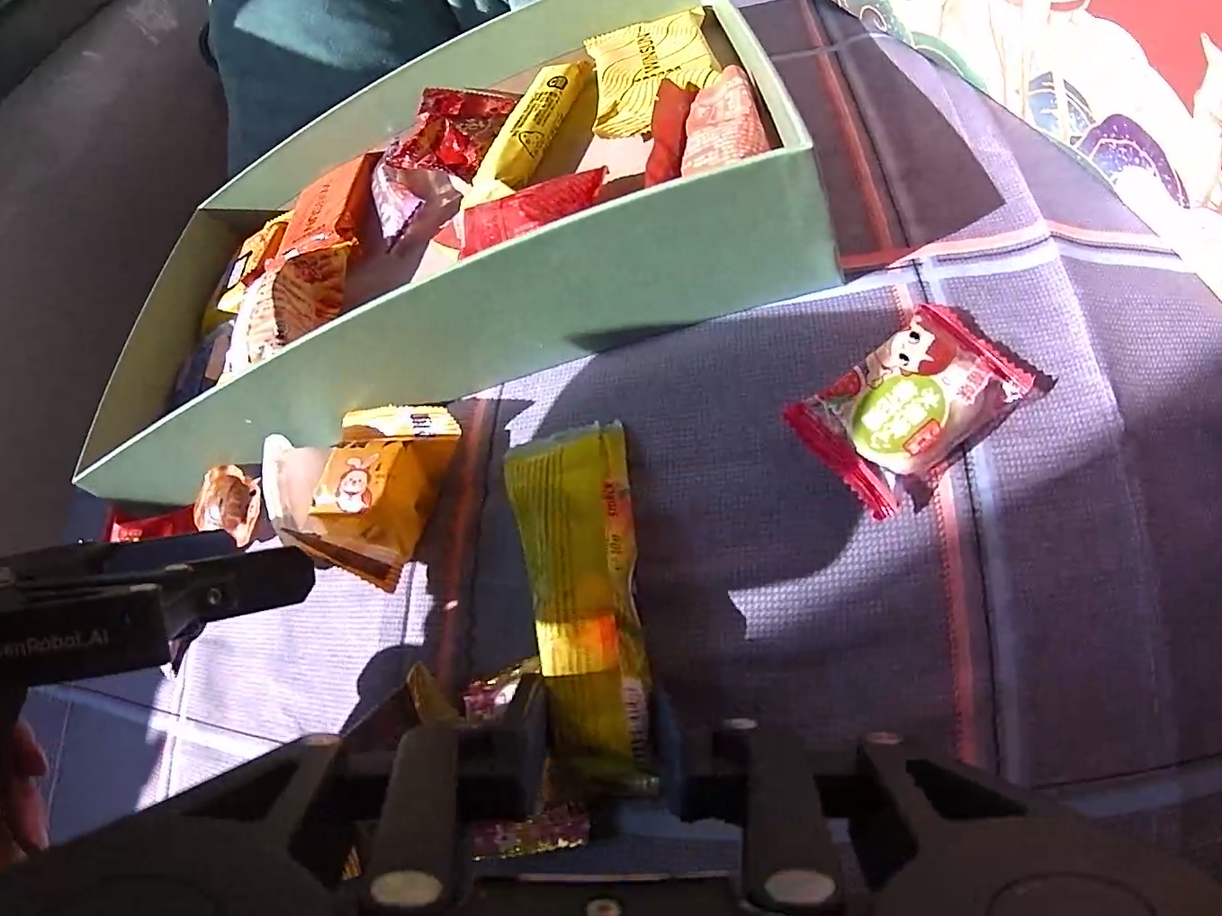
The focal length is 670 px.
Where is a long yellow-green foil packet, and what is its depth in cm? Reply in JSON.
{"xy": [565, 483], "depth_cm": 16.8}
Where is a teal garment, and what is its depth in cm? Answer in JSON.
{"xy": [310, 20], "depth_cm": 47.7}
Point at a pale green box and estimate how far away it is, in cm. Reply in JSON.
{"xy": [741, 235], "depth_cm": 18.3}
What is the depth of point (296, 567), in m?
0.19
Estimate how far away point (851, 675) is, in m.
0.16
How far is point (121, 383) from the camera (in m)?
0.32
